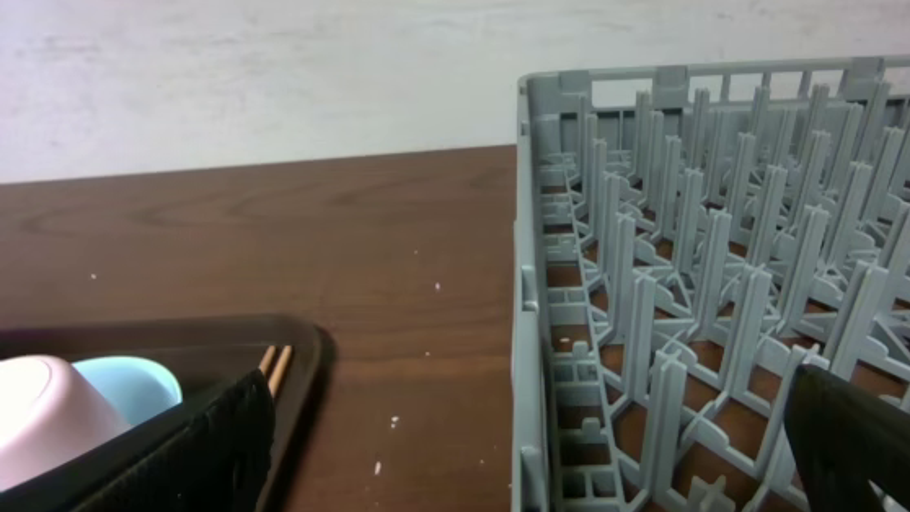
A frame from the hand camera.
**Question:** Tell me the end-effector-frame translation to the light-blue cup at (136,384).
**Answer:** It's 198 mm to the left, 119 mm down and 138 mm forward.

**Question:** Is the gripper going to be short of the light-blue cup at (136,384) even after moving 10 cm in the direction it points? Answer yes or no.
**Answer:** yes

